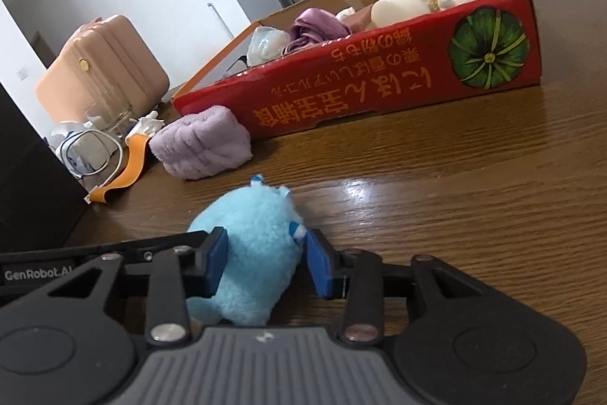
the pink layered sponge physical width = 6.0 centimeters
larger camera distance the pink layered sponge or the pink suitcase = the pink suitcase
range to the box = 19.6 centimeters
